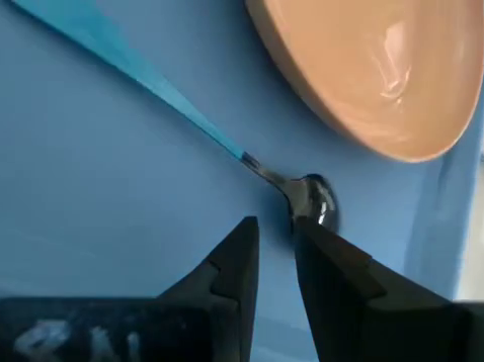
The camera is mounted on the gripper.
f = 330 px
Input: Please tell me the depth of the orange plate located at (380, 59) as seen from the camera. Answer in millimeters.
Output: 224
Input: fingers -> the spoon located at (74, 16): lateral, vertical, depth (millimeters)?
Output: 71 to the left, 71 up and 37 forward
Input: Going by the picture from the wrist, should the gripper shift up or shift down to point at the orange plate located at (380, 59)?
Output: up
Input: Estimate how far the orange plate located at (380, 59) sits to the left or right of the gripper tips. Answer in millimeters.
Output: 85 to the right
